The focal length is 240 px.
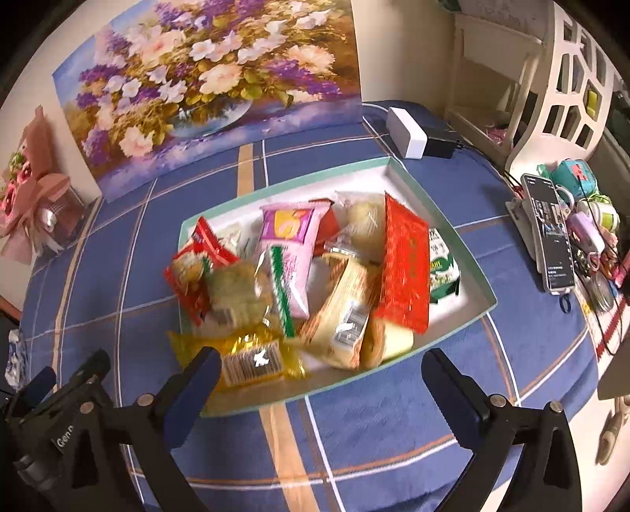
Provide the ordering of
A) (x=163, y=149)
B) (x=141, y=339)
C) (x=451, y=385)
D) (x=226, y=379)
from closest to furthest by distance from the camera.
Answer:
(x=451, y=385), (x=226, y=379), (x=141, y=339), (x=163, y=149)

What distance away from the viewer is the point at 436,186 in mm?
303

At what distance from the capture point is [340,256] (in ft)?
0.713

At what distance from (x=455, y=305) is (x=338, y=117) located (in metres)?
0.385

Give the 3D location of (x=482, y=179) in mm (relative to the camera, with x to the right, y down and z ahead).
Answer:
(269, -160, 308)

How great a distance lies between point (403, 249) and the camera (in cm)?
20.0

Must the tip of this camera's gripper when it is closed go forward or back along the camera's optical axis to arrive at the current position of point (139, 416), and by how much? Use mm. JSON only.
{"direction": "back", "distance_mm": 80}

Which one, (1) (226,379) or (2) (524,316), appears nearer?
(1) (226,379)

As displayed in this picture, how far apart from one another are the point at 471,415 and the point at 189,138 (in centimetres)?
52.0

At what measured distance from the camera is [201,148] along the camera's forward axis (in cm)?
37.9

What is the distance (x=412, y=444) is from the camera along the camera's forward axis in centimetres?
16.4

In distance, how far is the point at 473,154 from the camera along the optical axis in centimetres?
34.2

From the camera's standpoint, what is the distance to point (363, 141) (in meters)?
0.367

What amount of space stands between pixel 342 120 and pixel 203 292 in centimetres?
39.5

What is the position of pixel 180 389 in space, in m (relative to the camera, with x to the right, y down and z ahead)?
(-0.048, 0.039, 0.067)

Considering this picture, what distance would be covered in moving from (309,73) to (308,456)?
0.531 m

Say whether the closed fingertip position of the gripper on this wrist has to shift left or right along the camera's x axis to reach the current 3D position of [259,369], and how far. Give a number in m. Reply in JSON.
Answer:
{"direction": "left", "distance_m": 0.047}

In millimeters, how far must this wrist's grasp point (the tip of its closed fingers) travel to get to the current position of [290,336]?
58

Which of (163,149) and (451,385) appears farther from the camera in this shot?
(163,149)

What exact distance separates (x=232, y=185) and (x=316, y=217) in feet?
0.677

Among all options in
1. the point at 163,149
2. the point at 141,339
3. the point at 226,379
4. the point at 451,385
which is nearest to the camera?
the point at 451,385

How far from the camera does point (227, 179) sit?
349 millimetres

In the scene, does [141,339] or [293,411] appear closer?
[293,411]

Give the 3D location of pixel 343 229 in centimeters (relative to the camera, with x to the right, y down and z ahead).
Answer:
(2.5, -4.9, 24.2)

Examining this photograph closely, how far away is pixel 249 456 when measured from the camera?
17.1 cm

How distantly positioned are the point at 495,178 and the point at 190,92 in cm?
55.2

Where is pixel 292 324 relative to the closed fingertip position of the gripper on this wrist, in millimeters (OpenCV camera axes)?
(-21, 0, 53)
